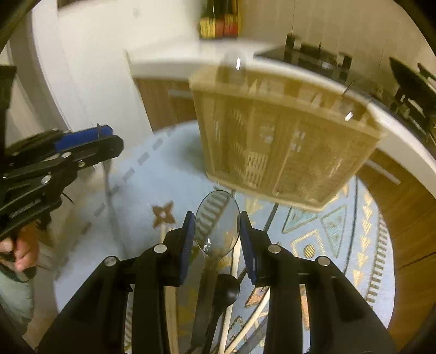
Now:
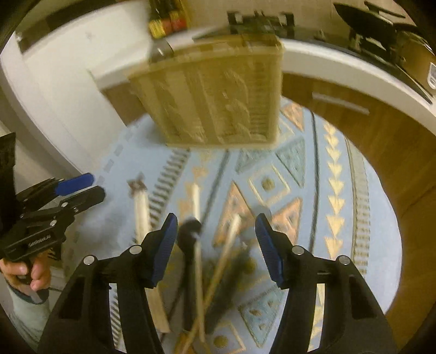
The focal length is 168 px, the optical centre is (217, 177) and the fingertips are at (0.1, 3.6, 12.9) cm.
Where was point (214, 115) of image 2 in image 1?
[283, 171]
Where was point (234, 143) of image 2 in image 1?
[286, 199]
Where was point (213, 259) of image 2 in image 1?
[243, 318]
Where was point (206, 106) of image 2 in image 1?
[282, 159]
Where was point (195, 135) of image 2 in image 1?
[248, 179]
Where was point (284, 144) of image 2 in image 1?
[329, 209]
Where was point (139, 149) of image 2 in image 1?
[169, 167]
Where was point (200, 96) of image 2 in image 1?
[281, 148]
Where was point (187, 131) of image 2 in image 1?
[242, 173]
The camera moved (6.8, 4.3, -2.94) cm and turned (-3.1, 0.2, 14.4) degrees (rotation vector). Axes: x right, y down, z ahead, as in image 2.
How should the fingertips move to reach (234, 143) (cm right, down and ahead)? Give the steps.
Same point in image 1: (286, 199)
Lens distortion: too large to triangulate
Depth by eye ~ 23.6 cm
Right of the camera ~ 2.5 cm
Down from the camera ~ -4.9 cm
From the fingertips = (right, down, depth) - fingertips = (2.5, -4.9, 23.6) - (0.1, 3.6, 12.9) = (2.4, -8.5, 10.7) cm
Between the fingers? no
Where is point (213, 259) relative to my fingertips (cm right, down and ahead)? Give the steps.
Same point in image 1: (243, 318)
Lens distortion: too large to triangulate
Depth by eye ~ 17.2 cm
Right of the camera ~ -0.4 cm
Down from the camera ~ 9.2 cm
From the fingertips = (right, down, depth) - fingertips = (-0.4, 9.2, 17.2) - (0.1, 3.6, 12.9) = (-0.5, 5.6, 4.3) cm
Between the fingers? no
